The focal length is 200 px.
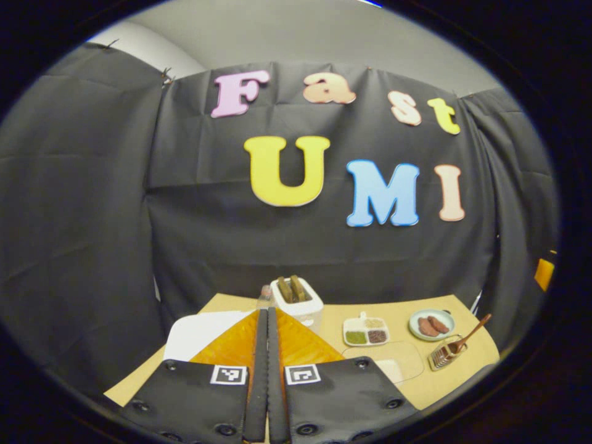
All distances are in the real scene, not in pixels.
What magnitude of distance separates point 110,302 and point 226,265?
61.0 cm

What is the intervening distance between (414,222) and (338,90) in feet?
2.687

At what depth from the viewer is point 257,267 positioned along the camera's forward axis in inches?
34.37

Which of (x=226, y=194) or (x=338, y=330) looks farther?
(x=226, y=194)

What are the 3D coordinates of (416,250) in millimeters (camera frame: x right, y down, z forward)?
(617, 155, 855)

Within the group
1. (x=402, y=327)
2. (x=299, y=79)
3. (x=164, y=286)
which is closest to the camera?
(x=402, y=327)

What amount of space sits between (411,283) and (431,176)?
0.632 metres

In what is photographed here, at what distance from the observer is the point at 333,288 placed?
89.8 centimetres

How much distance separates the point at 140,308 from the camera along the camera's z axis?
2.161 feet

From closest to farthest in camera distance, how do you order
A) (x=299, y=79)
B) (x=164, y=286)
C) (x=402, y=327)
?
(x=402, y=327)
(x=299, y=79)
(x=164, y=286)

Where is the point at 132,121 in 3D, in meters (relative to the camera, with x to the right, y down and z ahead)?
(-0.779, -0.583, 0.593)

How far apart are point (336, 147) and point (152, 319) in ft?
4.416

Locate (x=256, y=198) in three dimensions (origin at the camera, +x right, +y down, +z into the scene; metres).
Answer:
(-0.167, -0.117, 0.830)

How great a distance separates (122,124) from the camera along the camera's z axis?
0.535 m

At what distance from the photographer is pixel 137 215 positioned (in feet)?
2.380

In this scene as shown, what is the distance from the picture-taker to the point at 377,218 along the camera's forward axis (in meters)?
0.847

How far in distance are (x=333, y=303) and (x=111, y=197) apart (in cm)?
119.4

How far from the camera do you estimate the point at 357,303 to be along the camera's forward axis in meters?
0.911

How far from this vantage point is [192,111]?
0.772m

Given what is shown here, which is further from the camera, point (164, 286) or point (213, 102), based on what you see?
point (164, 286)

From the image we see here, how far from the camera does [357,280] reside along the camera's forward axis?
89.0 centimetres

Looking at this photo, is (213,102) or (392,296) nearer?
(213,102)

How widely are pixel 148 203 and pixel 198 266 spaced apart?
463mm
